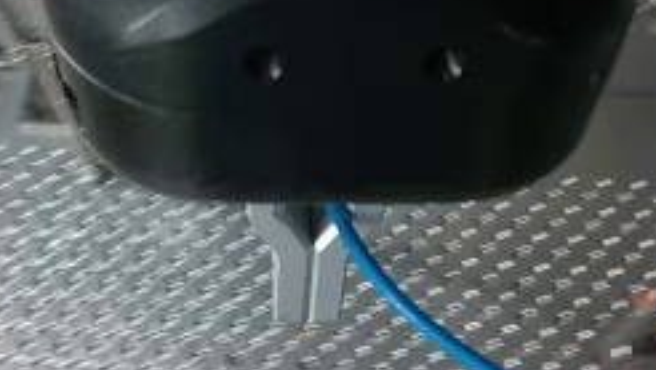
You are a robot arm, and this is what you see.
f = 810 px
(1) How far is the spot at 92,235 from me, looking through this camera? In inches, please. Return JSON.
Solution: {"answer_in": 19.1}
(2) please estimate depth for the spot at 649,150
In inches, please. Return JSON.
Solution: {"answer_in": 20.6}
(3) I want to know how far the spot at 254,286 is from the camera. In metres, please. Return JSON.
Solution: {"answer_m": 0.469}
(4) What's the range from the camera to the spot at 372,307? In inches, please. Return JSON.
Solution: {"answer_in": 18.2}
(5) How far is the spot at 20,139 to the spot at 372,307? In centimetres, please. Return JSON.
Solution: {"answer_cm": 25.5}
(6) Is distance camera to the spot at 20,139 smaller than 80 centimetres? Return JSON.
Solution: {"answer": true}
